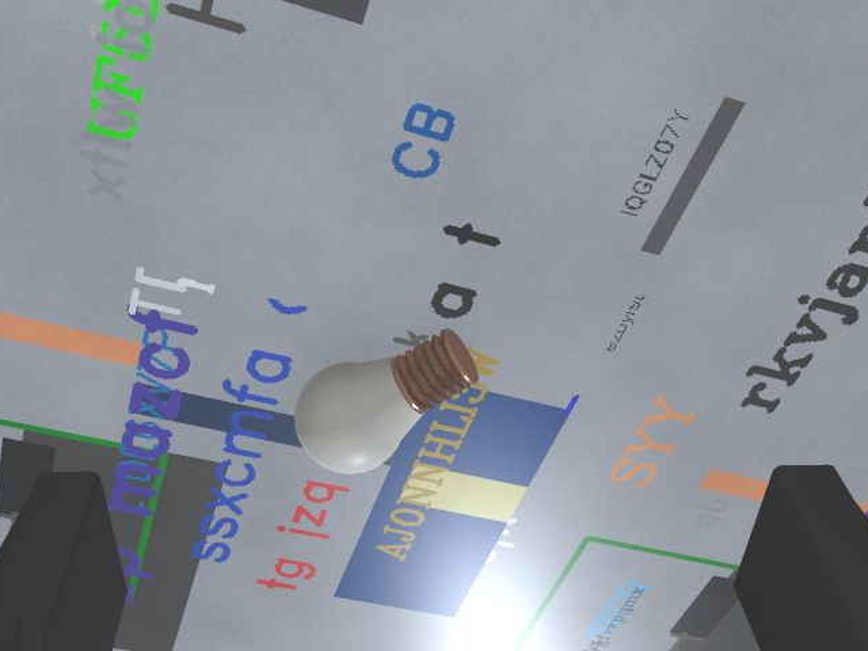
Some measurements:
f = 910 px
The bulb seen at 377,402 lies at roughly 19.1 centimeters from the camera.
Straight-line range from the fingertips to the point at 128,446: 11.1 centimeters.
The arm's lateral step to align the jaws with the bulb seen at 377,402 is 0.7 centimeters to the left.
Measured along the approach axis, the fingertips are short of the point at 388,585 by 7.4 centimeters.
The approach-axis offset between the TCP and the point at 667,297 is 7.6 centimeters.
